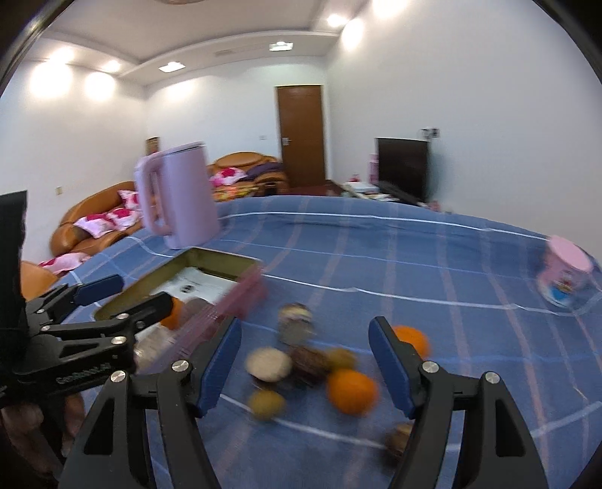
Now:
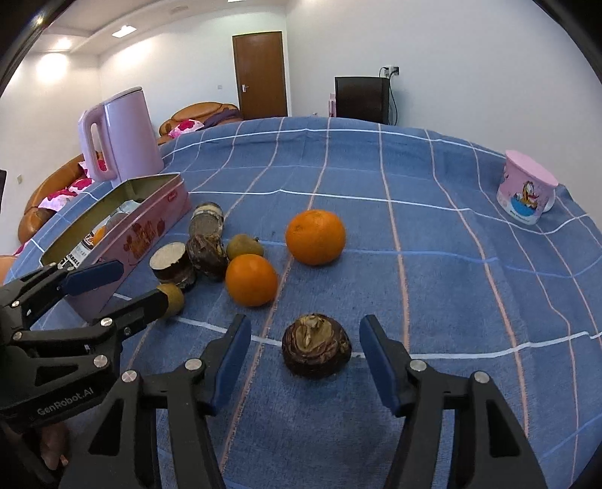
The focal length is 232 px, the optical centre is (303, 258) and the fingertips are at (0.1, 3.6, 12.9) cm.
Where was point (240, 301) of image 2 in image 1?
[343, 411]
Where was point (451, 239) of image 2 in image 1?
[502, 340]
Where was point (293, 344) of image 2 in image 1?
[392, 446]
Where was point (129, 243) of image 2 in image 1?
[212, 333]
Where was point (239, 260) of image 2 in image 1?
[342, 375]
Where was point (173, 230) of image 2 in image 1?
[253, 320]
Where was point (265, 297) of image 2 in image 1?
[366, 409]
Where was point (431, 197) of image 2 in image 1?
[484, 295]
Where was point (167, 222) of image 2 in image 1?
[245, 310]
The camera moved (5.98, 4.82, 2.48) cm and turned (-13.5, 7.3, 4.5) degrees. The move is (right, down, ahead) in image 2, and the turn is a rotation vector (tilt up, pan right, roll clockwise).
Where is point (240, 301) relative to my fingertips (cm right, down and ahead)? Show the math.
Match in image 1: (343, 411)
Lens distortion: too large to triangulate
Estimated depth ≈ 14.7 cm
Right of the camera = (x − centre x) × depth ÷ focal length = (240 − 303) × 14.7 ÷ 232 = -4.0 cm
Down from the camera = (y − centre y) × depth ÷ focal length = (301 − 258) × 14.7 ÷ 232 = 2.7 cm
Offset = (right, down, depth) − fingertips = (-4.0, 2.7, 14.7) − (0.1, 3.6, 12.9) = (-4.1, -0.9, 1.8) cm
Is that point where the fingertips would close? no
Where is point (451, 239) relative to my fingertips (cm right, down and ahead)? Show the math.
Match in image 1: (502, 340)
Lens distortion: too large to triangulate
Estimated depth ≈ 19.2 cm
Right of the camera ≈ 14.5 cm
Down from the camera ≈ -1.9 cm
Offset = (right, down, depth) − fingertips = (14.5, -1.9, 19.2) − (0.1, 3.6, 12.9) = (14.4, -5.5, 6.3) cm
Is that point where the fingertips would close? no
